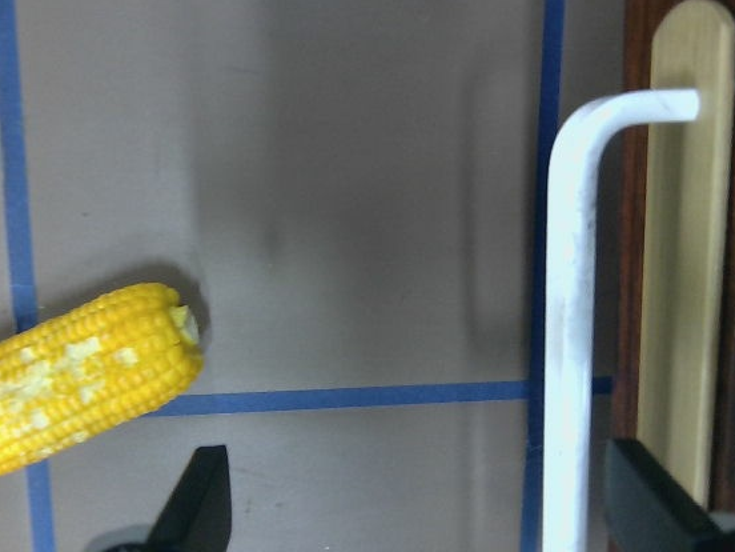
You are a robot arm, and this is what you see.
(1) What depth would a depth sensor at the camera report for the white bar handle at (590, 128), in cm? Number only.
Solution: 14.2
(2) Where is the white bar handle at (590, 128) vertically relative to where my hand is pointing, in the wrist camera image, in cm? Number only. Use signs: + is up.
Solution: 8.3
(3) Relative to my fingertips, how far to the side is the white bar handle at (590, 128), in cm? Number only. Positive means right.
Solution: 3.9
